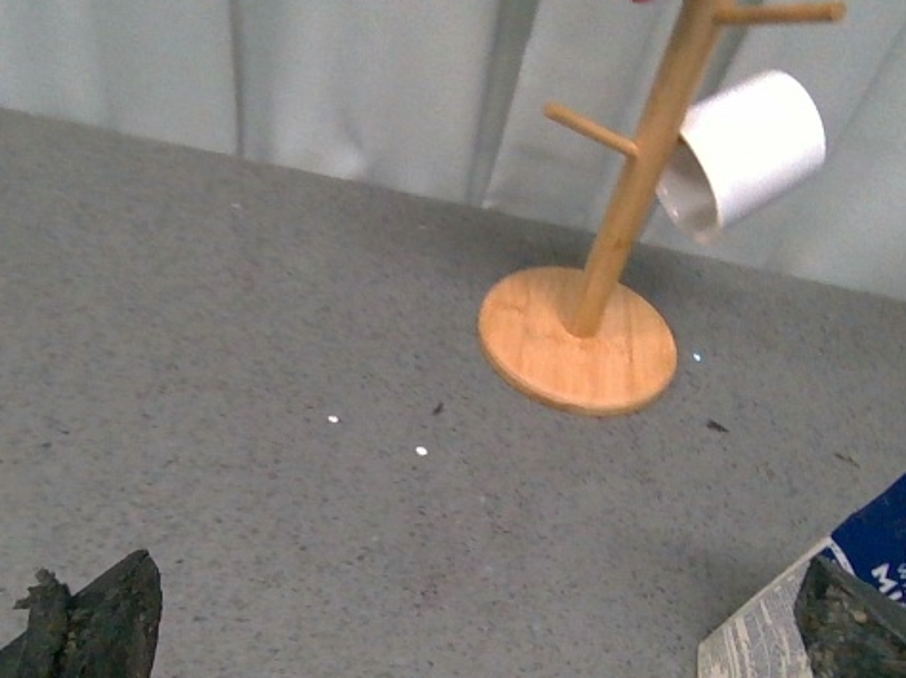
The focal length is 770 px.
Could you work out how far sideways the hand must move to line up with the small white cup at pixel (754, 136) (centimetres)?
For the small white cup at pixel (754, 136): 17.1 centimetres to the right.

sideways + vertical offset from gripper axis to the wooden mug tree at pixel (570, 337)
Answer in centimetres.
The alignment correction needed for the wooden mug tree at pixel (570, 337) in gripper coordinates is 10.0 centimetres to the right and 11.7 centimetres down.

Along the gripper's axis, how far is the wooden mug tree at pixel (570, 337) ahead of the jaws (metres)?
About 0.381 metres.

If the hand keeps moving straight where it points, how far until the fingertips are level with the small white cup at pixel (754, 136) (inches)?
Estimated 13.2 inches.

